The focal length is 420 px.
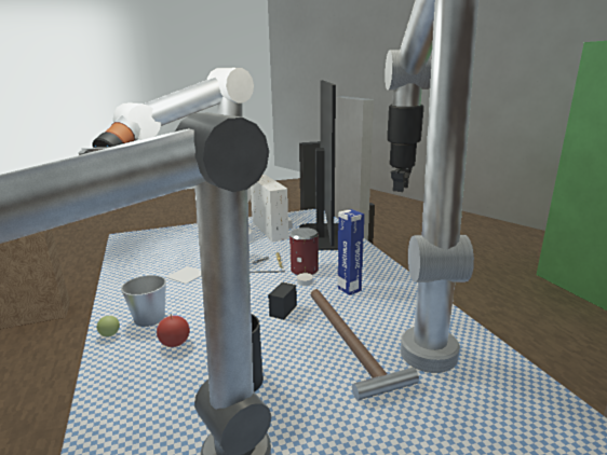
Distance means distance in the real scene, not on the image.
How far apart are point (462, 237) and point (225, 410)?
0.45 meters

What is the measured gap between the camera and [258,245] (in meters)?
1.28

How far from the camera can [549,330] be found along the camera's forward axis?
232.8 cm

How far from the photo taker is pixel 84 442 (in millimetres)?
598

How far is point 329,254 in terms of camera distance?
1.21 meters

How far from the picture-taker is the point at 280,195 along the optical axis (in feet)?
4.16

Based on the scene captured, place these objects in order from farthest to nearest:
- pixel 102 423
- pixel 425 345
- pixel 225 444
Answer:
pixel 425 345 → pixel 102 423 → pixel 225 444

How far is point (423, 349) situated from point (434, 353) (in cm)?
1.9

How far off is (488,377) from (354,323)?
270 mm

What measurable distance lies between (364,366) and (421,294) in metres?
0.16

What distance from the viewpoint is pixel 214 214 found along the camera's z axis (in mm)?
416

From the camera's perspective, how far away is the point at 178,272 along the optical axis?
111.0 centimetres

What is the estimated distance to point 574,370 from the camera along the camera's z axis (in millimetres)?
2012

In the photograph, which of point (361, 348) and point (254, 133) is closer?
point (254, 133)

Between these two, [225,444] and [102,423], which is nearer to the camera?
[225,444]

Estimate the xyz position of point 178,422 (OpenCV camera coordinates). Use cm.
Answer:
(-18.9, 29.5, 63.0)

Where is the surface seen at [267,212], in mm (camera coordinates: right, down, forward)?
(-113, -45, 1305)
